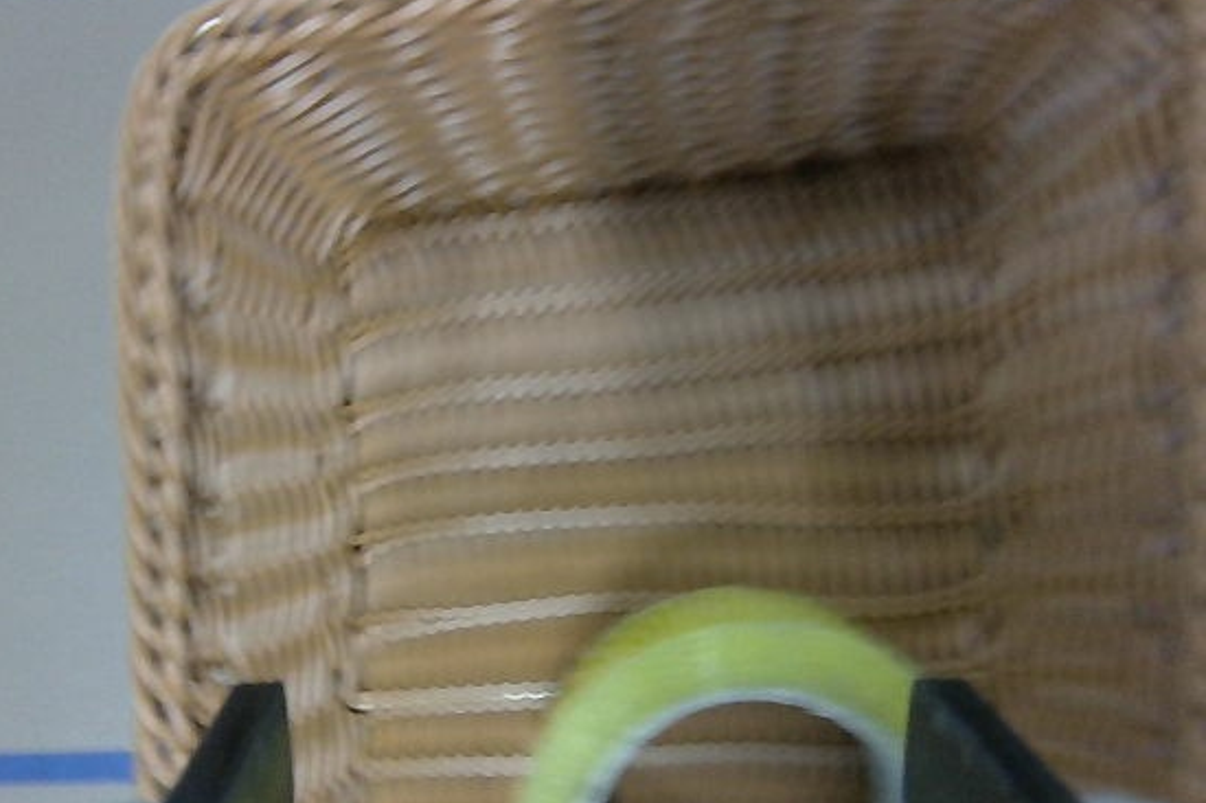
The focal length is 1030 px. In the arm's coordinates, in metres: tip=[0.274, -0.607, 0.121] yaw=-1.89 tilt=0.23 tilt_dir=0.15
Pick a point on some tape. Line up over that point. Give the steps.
Tape: at (702, 650)
Spot straight below the gripper: (622, 590)
Offset right in the picture: about 0.019 m
Offset up in the picture: about -0.007 m
Picture right, in the arm's axes = (cos(yaw), sin(yaw)) = (cos(-1.89), sin(-1.89)) = (-0.314, -0.949)
Picture up, in the arm's axes = (-sin(yaw), cos(yaw)) = (0.949, -0.314)
Move = offset right * picture right + offset up * picture up = 0.019 * (-0.314, -0.949) + (-0.007) * (0.949, -0.314) = (-0.013, -0.016) m
Goal = tip + move = (0.274, -0.607) + (-0.013, -0.016) = (0.261, -0.623) m
Length of the move = sqrt((-0.013)^2 + (-0.016)^2) = 0.021 m
Lined up already (within 0.02 m)? 0.021 >= 0.02, so no
